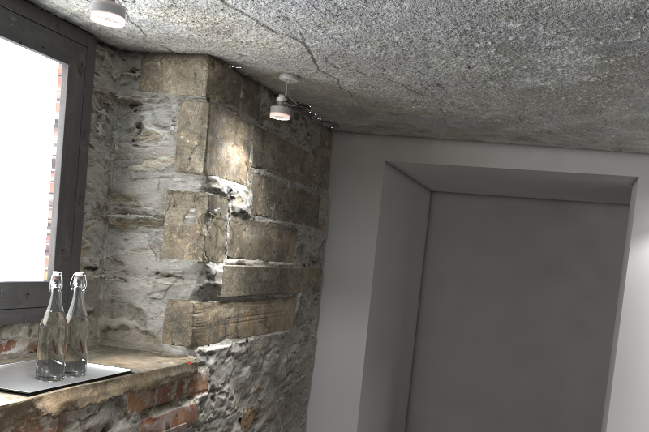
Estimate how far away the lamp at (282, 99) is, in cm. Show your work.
Endpoints: (290, 72), (278, 120)
Physical span: about 18.4 cm
Span in pixels = sqrt((290 - 278)^2 + (120 - 72)^2) = 49 px
Focal length: about 720 px
Depth = focal length * physical span / span in pixels = 720 * 18.4 / 49 = 270.4 cm
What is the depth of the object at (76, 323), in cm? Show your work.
Endpoints: (78, 271), (76, 376)
Physical span: about 30.2 cm
Span in pixels = sqrt((78 - 76)^2 + (376 - 271)^2) = 105 px
Depth = focal length * physical span / span in pixels = 720 * 30.2 / 105 = 207.1 cm
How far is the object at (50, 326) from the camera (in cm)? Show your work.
Endpoints: (56, 270), (49, 380)
Physical span: about 30.4 cm
Span in pixels = sqrt((56 - 49)^2 + (380 - 270)^2) = 110 px
Depth = focal length * physical span / span in pixels = 720 * 30.4 / 110 = 199.0 cm
